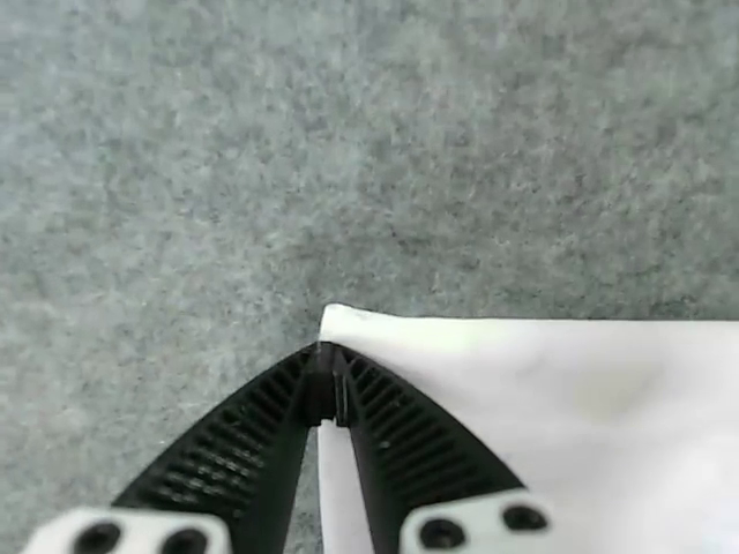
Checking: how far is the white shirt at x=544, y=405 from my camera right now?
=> Estimated at 5.2 inches.
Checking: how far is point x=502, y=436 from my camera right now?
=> Estimated at 5.2 inches.
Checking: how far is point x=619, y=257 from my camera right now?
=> Estimated at 5.3 inches.
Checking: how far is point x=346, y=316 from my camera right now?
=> Estimated at 5.1 inches.
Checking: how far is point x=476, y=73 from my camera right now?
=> Estimated at 4.9 inches.
